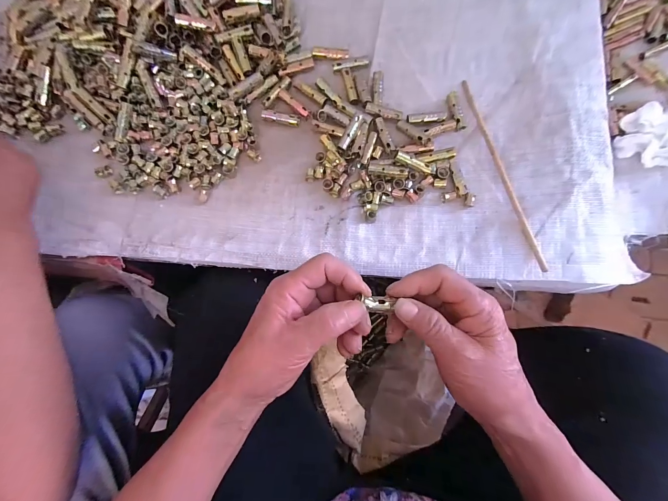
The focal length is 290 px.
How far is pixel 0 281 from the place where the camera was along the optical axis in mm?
251

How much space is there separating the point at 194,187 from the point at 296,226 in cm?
11.9

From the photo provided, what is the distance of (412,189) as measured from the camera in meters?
0.296

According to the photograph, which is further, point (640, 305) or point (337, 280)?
point (640, 305)

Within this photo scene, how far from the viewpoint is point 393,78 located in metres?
0.324

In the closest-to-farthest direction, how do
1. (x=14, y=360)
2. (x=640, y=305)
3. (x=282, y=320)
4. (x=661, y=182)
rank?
(x=282, y=320) → (x=14, y=360) → (x=661, y=182) → (x=640, y=305)

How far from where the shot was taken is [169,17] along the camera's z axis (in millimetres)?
308

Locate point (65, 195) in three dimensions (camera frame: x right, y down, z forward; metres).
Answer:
(-0.296, -0.061, 0.315)

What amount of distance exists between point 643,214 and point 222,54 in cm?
49.2

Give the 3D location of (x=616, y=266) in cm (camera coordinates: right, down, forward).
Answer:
(27.3, 1.5, 27.6)

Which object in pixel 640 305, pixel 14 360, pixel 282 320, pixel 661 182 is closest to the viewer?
pixel 282 320

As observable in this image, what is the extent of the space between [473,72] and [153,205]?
15.00 inches

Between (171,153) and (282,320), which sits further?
(171,153)

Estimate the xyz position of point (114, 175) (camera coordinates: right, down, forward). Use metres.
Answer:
(-0.236, -0.081, 0.308)

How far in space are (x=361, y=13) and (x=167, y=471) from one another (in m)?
0.482

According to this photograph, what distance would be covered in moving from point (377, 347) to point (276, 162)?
0.362 meters

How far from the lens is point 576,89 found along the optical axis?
297 mm

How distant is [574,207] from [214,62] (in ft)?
1.325

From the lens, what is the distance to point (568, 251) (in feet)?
0.881

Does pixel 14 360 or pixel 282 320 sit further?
pixel 14 360

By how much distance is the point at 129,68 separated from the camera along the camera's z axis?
310 millimetres

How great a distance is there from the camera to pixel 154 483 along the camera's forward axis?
0.683ft

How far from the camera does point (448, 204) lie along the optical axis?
298mm
